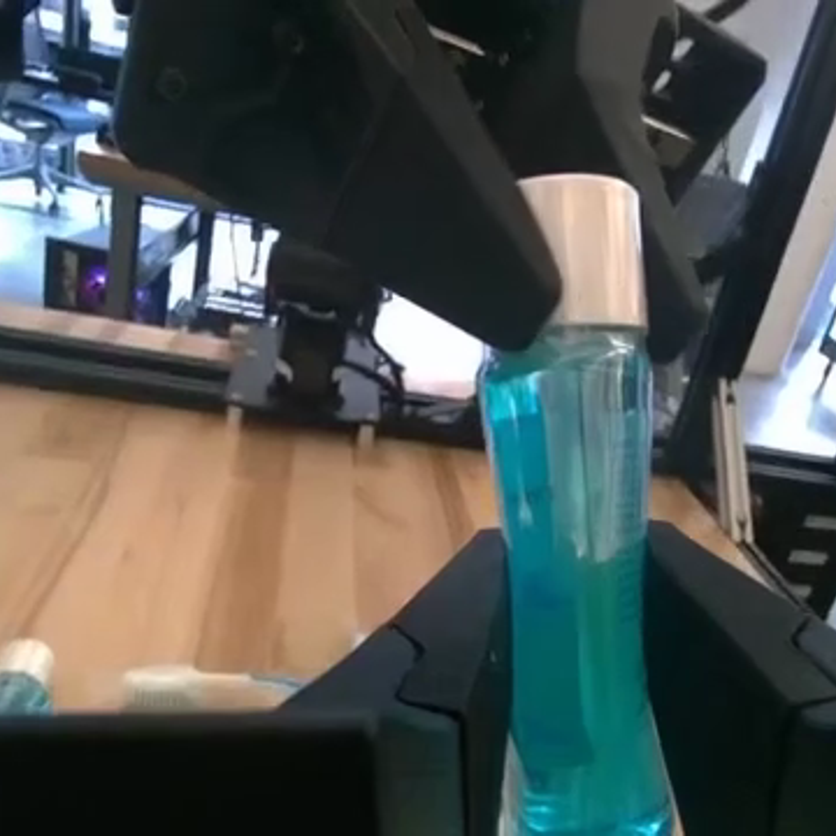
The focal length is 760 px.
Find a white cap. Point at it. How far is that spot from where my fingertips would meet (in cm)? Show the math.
Where the fingertips would meet: at (578, 556), depth ≈ 11.0 cm
White cap: at (584, 205), depth ≈ 9.5 cm
Forward = object depth - fingertip depth = 9.5 - 11.0 = -1.5 cm
Right of the fingertips ≈ -0.1 cm
Down from the fingertips ≈ -4.7 cm
Straight-line distance = √(forward² + right² + down²) = √((-1.5)² + (-0.1)² + (-4.7)²) = 4.9 cm
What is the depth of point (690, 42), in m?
0.191
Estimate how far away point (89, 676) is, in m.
0.337
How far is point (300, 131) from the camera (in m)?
0.102
